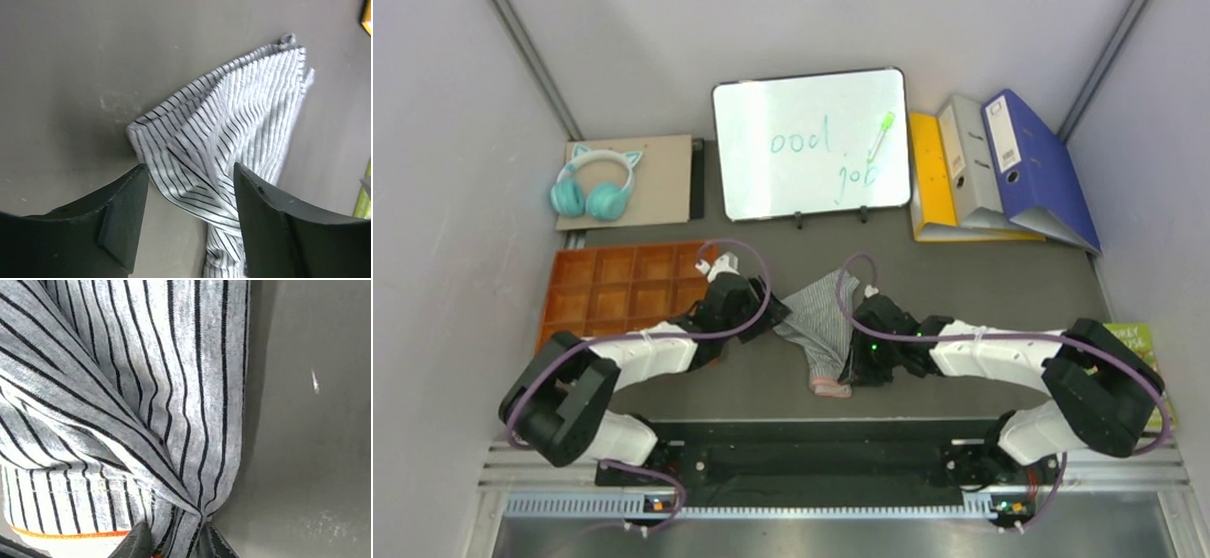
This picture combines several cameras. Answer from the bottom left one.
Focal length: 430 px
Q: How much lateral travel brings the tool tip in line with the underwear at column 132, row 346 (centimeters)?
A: left 1.1 cm
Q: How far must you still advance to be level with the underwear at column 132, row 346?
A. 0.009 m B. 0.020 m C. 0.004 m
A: B. 0.020 m
